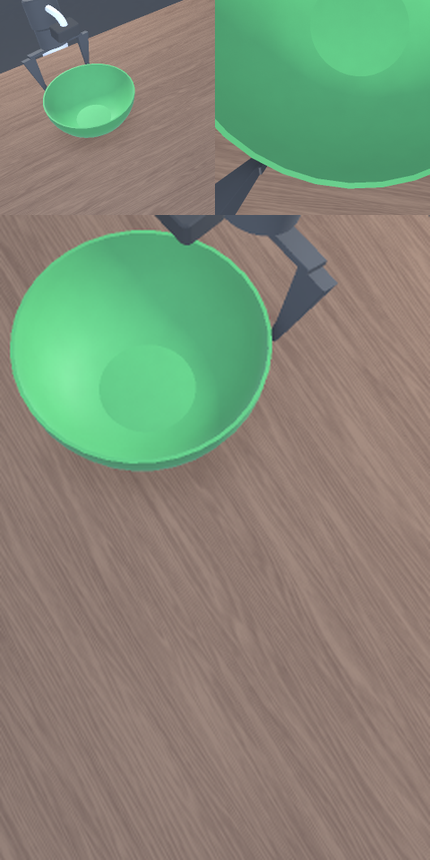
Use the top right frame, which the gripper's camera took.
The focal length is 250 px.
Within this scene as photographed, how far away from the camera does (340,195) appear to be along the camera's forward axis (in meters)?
0.215

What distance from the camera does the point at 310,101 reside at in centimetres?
18.9

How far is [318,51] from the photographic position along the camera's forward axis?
200 mm

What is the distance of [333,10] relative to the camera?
0.639 feet

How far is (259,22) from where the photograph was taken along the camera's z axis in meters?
0.185

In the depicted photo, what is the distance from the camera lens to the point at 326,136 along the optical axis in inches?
6.69
